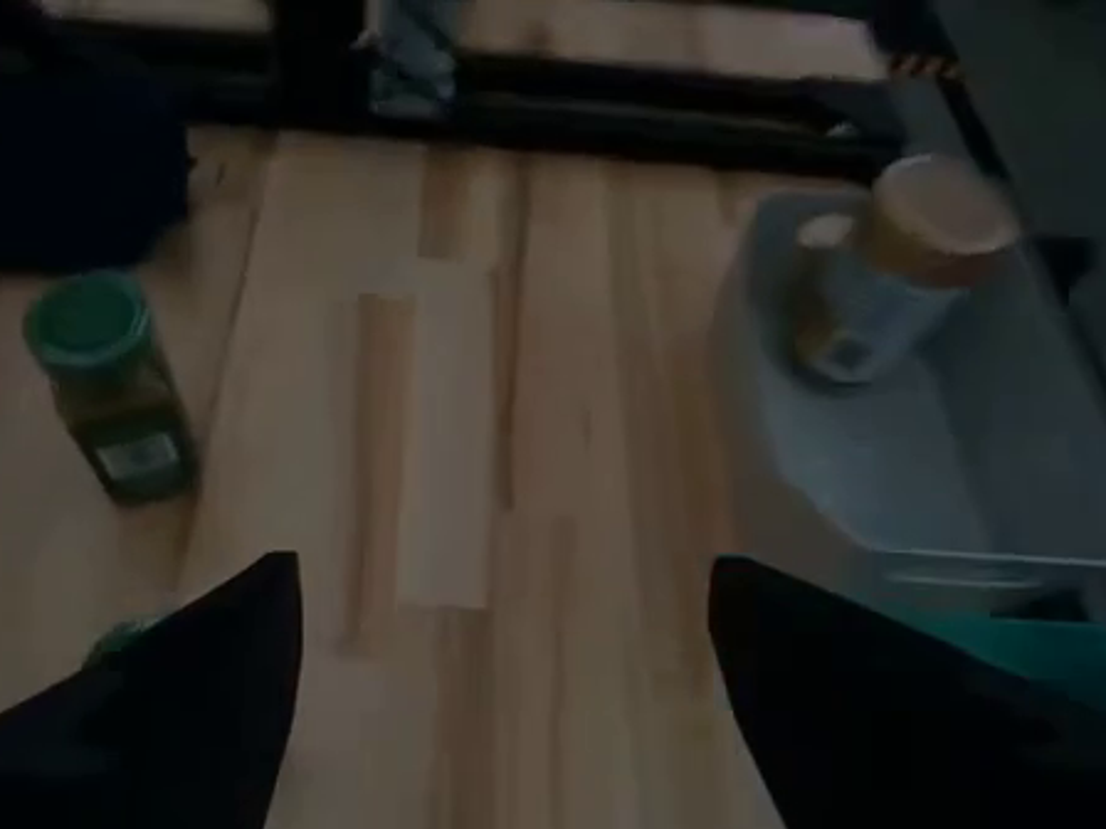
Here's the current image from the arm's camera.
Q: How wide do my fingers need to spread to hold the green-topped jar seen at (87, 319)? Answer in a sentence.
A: It measures about 4.4 cm.
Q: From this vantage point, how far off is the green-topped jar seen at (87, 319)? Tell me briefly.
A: 29.1 cm.
